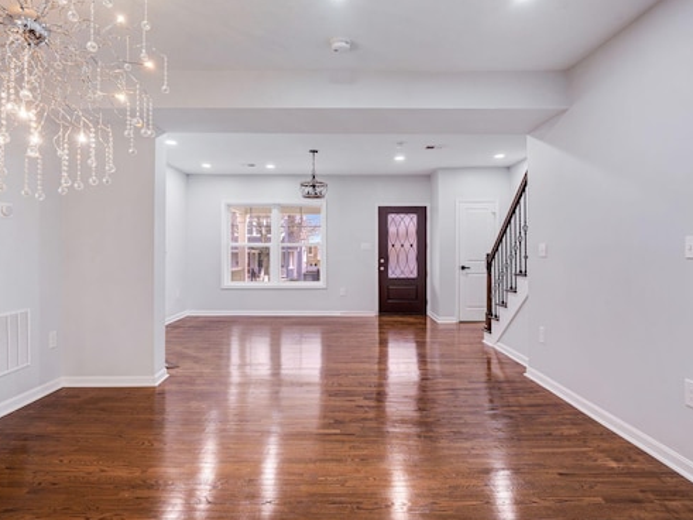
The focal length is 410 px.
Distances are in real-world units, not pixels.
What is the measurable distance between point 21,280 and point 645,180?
14.8 feet

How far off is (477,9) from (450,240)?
4863 mm

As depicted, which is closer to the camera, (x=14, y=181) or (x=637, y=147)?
(x=637, y=147)

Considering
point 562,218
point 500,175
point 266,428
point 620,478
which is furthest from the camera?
point 500,175

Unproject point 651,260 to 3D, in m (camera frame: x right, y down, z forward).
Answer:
(1.84, 0.00, 2.54)

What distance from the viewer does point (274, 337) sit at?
5891 mm

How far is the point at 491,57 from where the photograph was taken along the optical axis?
10.2ft

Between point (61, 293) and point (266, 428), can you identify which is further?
point (61, 293)

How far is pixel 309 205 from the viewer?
25.6 ft

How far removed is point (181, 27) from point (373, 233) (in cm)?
548

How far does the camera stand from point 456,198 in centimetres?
708

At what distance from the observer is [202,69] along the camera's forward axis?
10.7 ft

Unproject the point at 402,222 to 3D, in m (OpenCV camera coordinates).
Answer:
(1.07, -0.72, 7.88)

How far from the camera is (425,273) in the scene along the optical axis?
7942 mm

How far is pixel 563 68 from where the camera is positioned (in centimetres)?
332

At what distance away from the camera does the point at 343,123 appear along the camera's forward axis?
3664 mm

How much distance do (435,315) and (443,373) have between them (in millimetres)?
3257

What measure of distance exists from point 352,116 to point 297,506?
2.82 m

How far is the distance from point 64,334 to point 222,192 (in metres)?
4.41

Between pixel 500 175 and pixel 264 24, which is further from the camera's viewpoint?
pixel 500 175

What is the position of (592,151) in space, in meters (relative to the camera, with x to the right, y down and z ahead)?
(1.82, -0.80, 3.08)

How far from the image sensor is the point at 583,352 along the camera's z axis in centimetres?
322

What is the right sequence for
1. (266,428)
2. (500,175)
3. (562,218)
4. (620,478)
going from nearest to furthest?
(620,478), (266,428), (562,218), (500,175)
